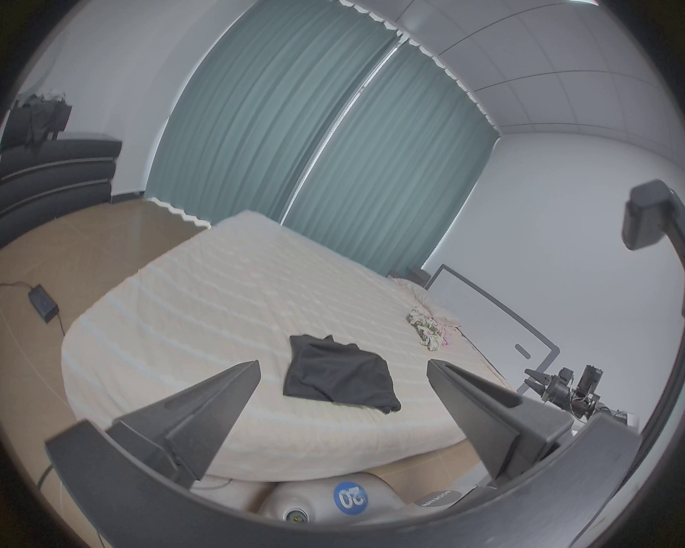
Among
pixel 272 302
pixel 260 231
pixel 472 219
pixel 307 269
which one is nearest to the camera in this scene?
pixel 272 302

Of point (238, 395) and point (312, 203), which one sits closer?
point (238, 395)

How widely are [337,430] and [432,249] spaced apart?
2390mm

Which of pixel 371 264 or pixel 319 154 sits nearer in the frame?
pixel 319 154

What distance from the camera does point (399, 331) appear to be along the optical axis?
0.882 meters

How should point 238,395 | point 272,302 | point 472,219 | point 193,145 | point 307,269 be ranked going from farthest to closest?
point 472,219
point 193,145
point 307,269
point 272,302
point 238,395

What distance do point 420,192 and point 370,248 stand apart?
0.865m

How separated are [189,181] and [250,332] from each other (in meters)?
1.931

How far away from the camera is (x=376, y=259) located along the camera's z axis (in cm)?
220.3

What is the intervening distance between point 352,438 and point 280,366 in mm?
219

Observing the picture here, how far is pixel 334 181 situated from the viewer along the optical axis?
1.706 meters

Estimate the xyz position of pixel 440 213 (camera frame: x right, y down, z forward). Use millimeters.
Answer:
(1211, -753, 2069)

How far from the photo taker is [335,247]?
202.6 cm

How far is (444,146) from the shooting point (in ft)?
5.571

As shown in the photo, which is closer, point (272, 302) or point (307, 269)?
point (272, 302)

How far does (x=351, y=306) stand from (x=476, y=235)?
1.789 meters

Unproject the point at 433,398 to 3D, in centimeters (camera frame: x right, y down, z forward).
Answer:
(31.5, 43.1, 52.6)

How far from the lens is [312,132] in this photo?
57.18 inches

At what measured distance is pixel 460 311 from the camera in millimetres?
1614

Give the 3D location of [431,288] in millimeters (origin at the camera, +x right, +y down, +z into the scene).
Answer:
(1049, 166, 2038)

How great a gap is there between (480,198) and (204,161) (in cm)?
304.3

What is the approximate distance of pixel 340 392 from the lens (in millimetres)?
370

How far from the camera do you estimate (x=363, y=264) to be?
2.195m
